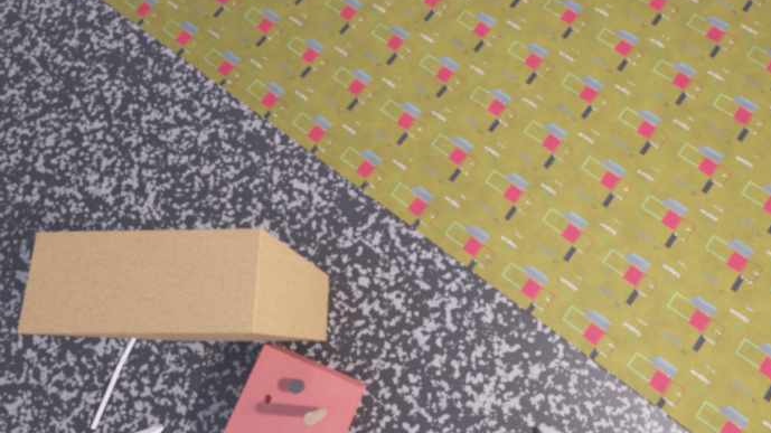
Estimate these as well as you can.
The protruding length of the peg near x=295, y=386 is 10mm.
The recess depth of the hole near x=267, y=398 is 8mm.
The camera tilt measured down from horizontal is 73°.
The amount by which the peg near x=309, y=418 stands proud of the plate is 40mm.
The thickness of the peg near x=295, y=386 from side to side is 13mm.
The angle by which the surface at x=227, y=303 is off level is 0°.
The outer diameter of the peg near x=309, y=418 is 10mm.
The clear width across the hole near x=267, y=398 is 8mm.
